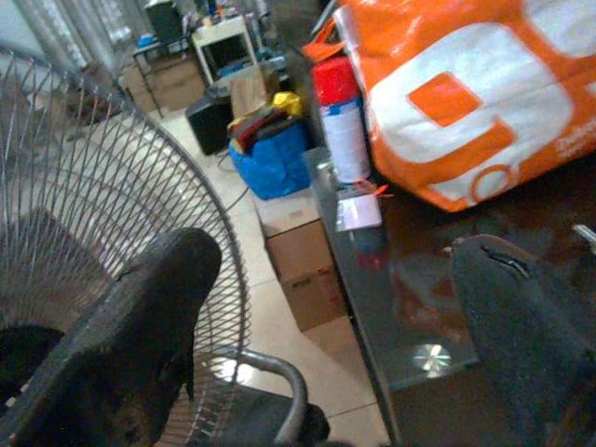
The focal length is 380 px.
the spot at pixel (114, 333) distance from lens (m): 0.060
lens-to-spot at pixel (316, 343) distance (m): 1.055
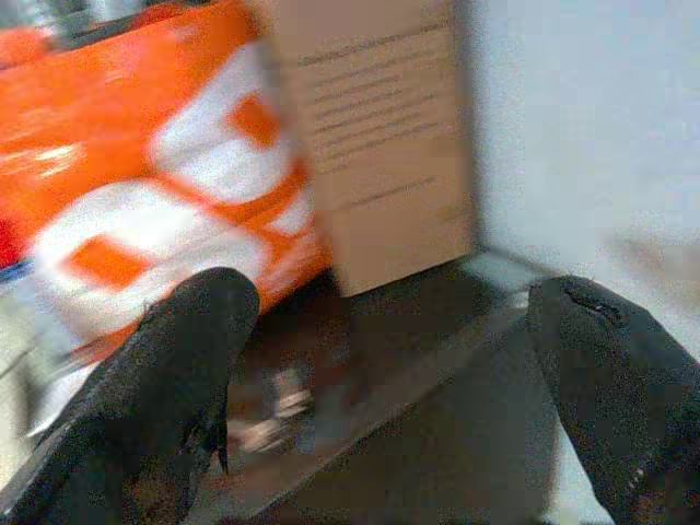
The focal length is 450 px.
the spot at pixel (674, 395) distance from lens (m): 0.063
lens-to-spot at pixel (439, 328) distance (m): 0.484
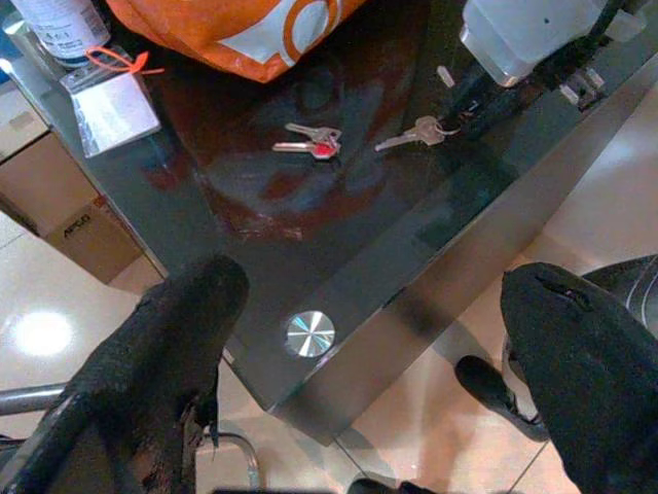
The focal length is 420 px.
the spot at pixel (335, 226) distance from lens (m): 0.278
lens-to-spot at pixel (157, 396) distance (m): 0.065
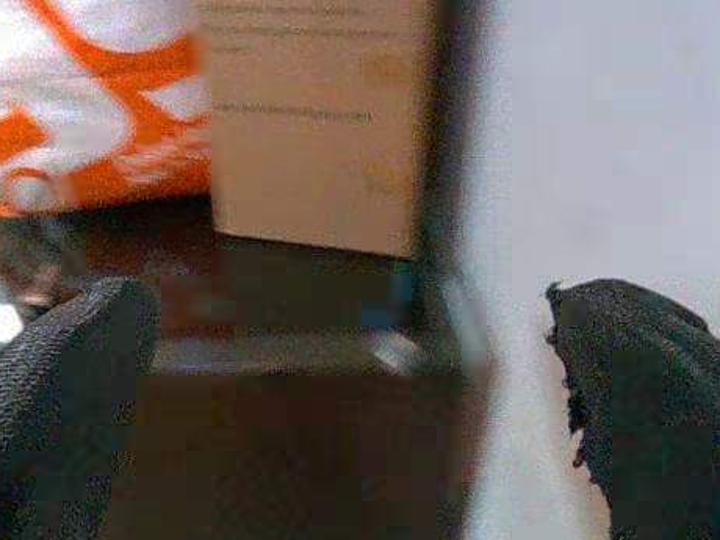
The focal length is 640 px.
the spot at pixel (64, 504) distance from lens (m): 0.069
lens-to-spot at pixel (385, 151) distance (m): 0.470
